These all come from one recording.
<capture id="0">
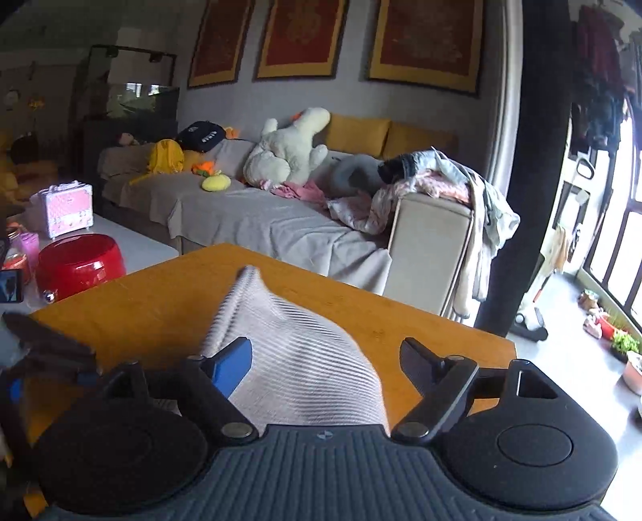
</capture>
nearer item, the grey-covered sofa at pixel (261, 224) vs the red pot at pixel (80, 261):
the red pot
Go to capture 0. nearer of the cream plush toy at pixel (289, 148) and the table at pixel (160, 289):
the table
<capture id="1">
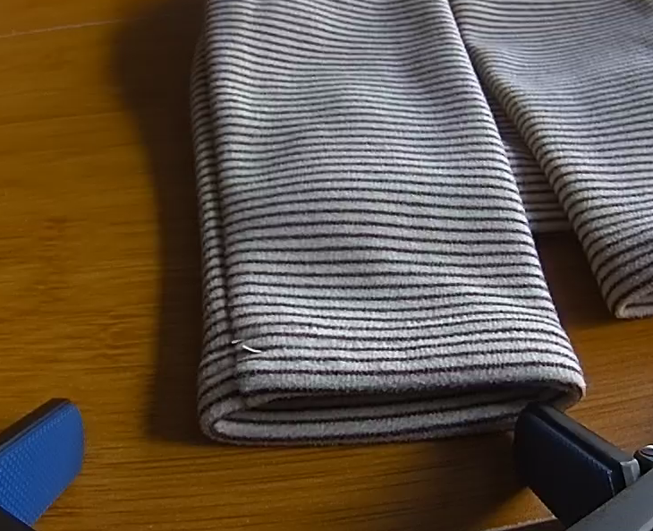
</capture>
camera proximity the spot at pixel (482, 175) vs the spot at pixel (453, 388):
the spot at pixel (453, 388)
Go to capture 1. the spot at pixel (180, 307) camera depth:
18.2 centimetres
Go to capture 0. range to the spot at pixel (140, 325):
31.5 centimetres
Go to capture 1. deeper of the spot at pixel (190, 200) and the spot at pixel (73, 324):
the spot at pixel (190, 200)
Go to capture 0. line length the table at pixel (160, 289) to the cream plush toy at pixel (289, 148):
136.1 centimetres
